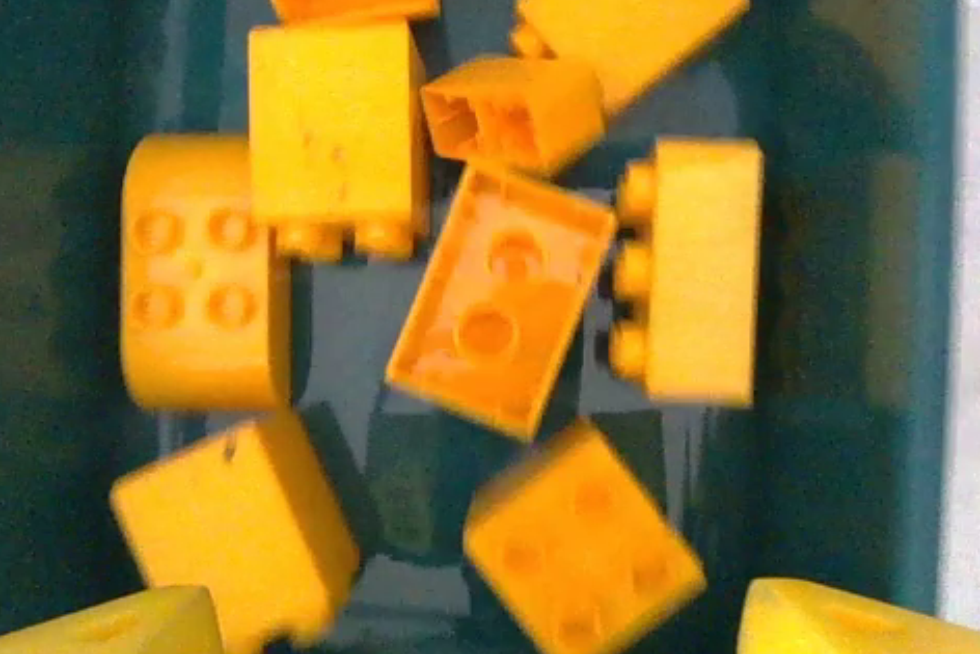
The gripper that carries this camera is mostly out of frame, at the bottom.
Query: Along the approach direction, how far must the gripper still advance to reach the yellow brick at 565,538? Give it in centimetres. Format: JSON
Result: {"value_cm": 4.6}
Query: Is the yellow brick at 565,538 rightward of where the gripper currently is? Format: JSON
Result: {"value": true}
